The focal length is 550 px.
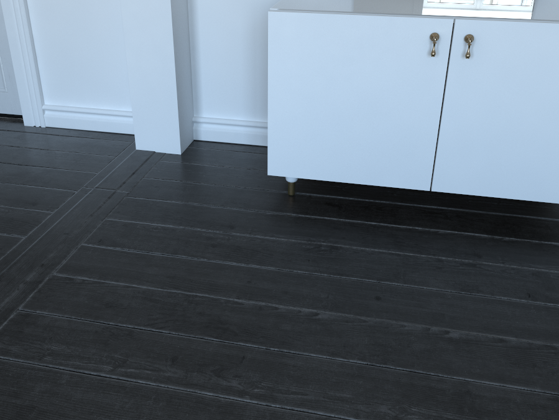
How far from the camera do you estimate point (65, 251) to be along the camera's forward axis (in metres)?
1.83

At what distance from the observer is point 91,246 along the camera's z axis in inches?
73.4

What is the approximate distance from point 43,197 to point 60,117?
764mm

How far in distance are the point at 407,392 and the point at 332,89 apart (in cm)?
100

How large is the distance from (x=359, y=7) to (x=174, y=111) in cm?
406

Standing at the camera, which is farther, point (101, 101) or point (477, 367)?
point (101, 101)

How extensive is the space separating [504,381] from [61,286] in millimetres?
1252

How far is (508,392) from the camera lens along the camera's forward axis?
1.36m

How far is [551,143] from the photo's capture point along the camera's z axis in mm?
1814

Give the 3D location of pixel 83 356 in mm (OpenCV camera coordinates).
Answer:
(-499, 371, 1433)

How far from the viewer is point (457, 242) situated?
1.91 metres

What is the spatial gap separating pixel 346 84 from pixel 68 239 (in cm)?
109

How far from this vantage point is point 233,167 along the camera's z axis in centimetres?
241

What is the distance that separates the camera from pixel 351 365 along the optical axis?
142 centimetres

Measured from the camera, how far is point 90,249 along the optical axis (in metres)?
1.85

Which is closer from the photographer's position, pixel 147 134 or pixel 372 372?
pixel 372 372

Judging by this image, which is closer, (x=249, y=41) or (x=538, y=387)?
(x=538, y=387)

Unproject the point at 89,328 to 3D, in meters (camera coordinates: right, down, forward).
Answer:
(-0.52, 0.32, 1.52)

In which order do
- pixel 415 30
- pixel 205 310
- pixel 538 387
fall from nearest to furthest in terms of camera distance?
1. pixel 538 387
2. pixel 205 310
3. pixel 415 30

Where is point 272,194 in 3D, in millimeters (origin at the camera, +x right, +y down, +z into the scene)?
(-28, -63, 2202)

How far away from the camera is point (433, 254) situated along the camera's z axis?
1.85 metres

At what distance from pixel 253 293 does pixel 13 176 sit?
4.25ft

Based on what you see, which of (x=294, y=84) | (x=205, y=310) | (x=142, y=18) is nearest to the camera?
(x=205, y=310)
